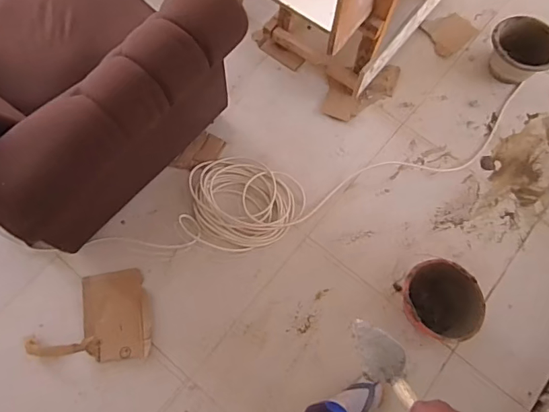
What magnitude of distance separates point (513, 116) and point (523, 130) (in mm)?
66

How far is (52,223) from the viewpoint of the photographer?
1297mm

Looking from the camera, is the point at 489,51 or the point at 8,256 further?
the point at 489,51

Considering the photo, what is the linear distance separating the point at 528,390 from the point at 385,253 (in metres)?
0.618

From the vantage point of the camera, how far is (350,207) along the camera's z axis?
168.8 cm

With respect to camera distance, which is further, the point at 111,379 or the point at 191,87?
the point at 111,379

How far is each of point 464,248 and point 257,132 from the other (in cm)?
90.9

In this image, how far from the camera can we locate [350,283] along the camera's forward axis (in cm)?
157.5

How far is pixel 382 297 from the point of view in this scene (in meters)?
1.566

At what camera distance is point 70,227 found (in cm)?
140.9

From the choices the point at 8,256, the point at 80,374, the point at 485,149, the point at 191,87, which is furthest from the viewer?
the point at 485,149

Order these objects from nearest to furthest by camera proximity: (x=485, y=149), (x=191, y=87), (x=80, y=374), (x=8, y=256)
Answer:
(x=191, y=87)
(x=80, y=374)
(x=8, y=256)
(x=485, y=149)

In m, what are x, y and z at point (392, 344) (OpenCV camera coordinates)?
(0.246, 0.289, 0.960)

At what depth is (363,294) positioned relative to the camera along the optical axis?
1.564 meters

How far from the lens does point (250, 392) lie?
4.787 feet

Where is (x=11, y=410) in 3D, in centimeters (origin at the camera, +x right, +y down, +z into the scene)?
(-78.9, 61.4, 137.7)

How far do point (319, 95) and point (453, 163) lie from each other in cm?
59.0

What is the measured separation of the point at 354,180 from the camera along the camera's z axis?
1.718 metres

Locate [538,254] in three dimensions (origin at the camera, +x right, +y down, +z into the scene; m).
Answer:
(0.952, 0.176, 1.658)

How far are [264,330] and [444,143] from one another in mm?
995

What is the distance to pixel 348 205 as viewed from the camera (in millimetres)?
1689

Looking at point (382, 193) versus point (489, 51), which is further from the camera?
point (489, 51)

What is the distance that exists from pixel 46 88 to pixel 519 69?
1.762 metres
